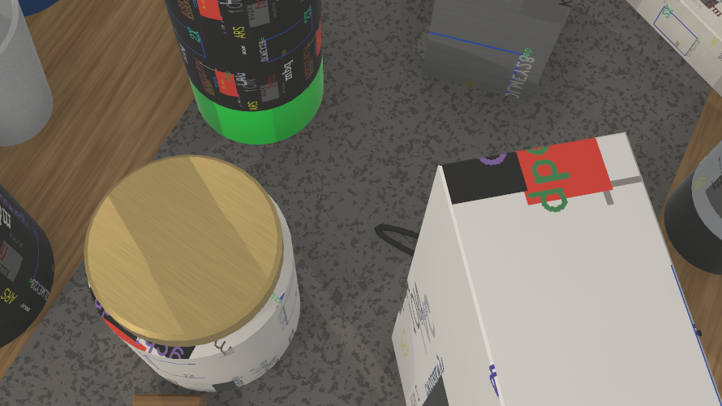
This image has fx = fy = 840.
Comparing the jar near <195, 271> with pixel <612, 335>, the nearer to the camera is pixel <612, 335>.
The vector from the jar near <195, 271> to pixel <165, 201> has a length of 34 mm.
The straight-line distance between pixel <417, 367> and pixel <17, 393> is 211 mm.
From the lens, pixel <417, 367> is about 363 mm away.
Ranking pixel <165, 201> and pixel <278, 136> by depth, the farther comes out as pixel <278, 136>.
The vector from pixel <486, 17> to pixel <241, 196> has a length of 169 mm.
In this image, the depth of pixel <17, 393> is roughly 427 mm.
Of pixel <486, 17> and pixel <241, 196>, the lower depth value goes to pixel <241, 196>.
